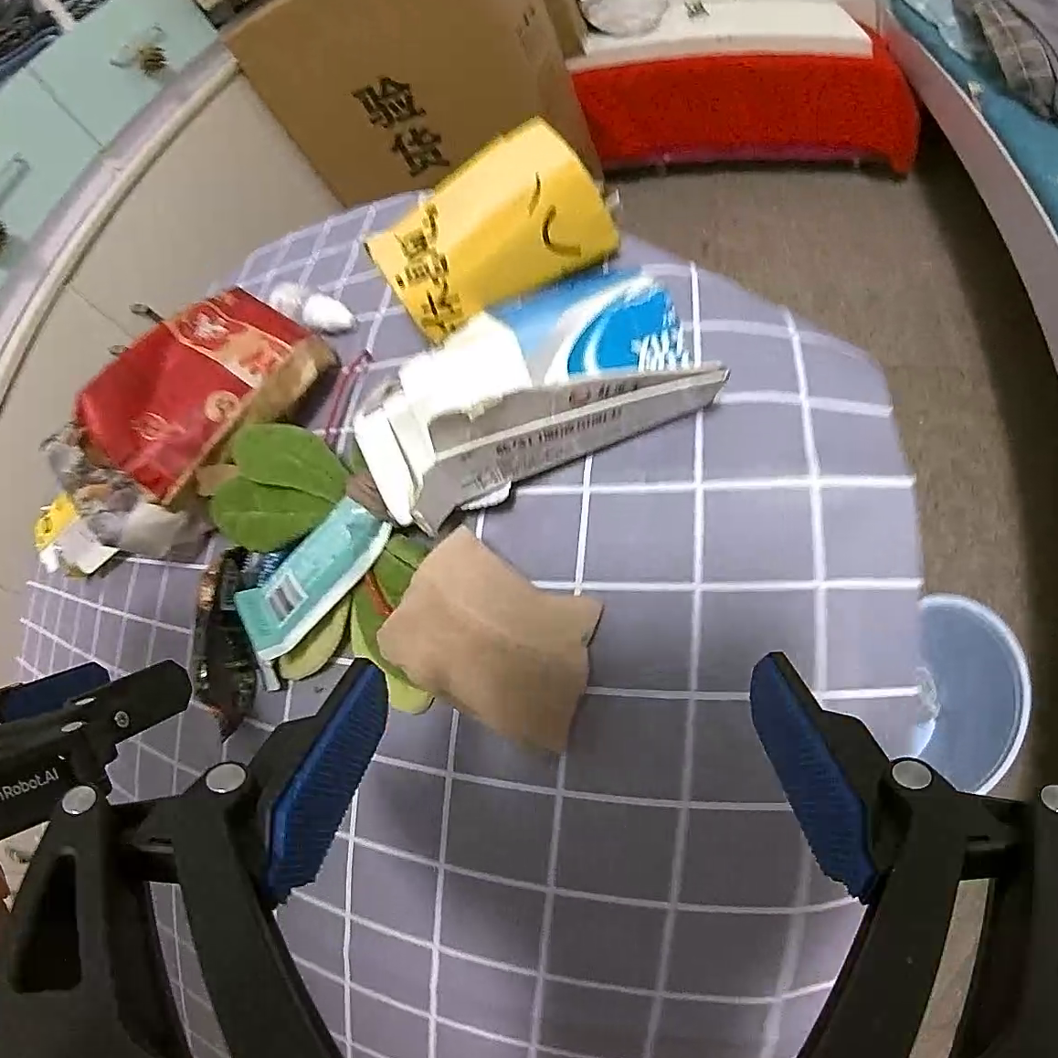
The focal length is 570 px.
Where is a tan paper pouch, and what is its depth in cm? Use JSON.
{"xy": [499, 655], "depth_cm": 16.0}
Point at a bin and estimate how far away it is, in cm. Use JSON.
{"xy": [969, 692], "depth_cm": 58.4}
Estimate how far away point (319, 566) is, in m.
0.186
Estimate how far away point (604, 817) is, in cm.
15.3
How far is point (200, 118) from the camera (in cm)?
58.6
